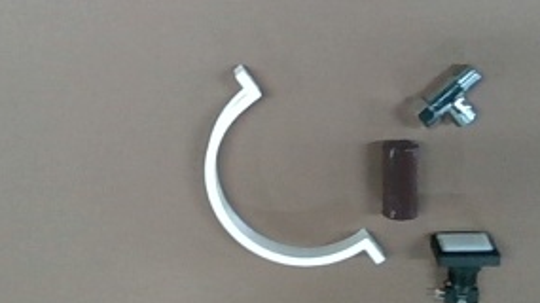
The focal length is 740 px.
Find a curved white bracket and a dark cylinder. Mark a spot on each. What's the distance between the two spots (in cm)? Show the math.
Curved white bracket: at (258, 245), depth: about 61.5 cm
Dark cylinder: at (398, 152), depth: about 58.7 cm
Gap across the image: about 13.7 cm
Depth gap = 61.5 - 58.7 = 2.8 cm
Straight-line distance = sqrt(gap across the image^2 + depth gap^2) = sqrt(13.7^2 + 2.8^2) = 14.0 cm
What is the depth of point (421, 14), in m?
0.59
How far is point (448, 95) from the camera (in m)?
0.58
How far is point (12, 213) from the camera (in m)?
0.64
